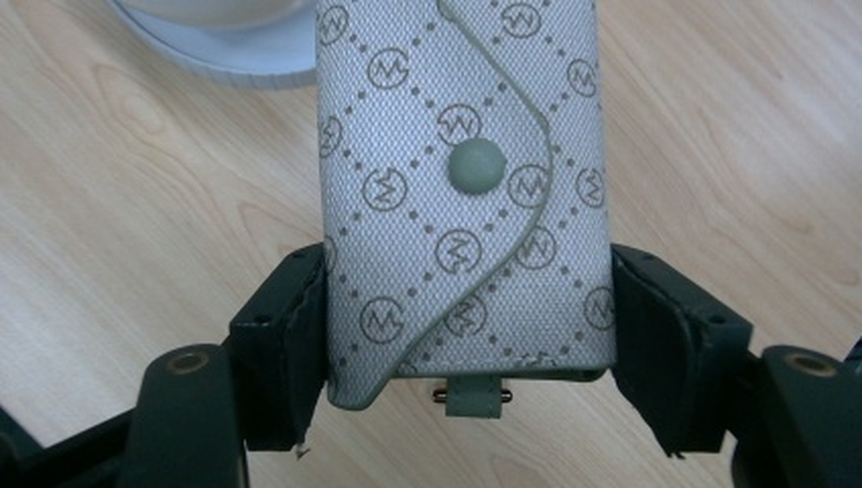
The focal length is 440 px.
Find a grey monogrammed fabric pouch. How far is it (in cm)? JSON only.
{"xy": [468, 249], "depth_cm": 8.2}
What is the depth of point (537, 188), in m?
0.084
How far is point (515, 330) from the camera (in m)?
0.084
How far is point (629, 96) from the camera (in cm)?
25.3
